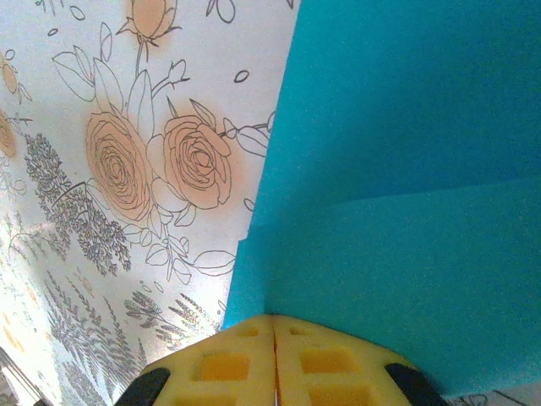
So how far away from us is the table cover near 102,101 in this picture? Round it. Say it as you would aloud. Four inches.
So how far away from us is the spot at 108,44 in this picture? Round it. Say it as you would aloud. Four inches.
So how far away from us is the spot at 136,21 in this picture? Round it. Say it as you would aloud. Three inches.
